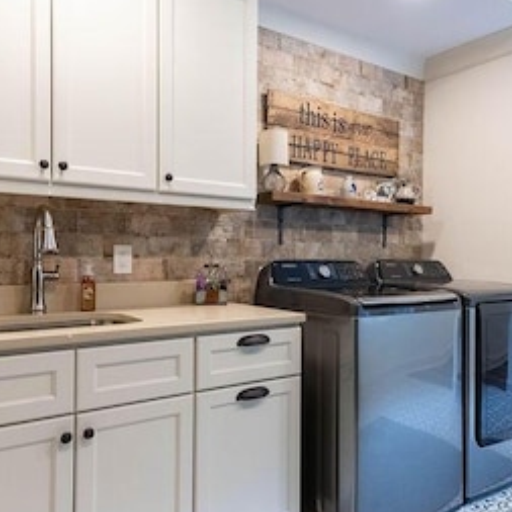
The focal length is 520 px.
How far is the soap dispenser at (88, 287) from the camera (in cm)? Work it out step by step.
Edges: (88, 262), (87, 312)
Physical size ≈ 20.1 cm
Size in the image = √((88 − 87)² + (312 − 262)²) = 50 px
Depth = focal length × physical size / size in the image = 520 × 20.1 / 50 = 209.0 cm
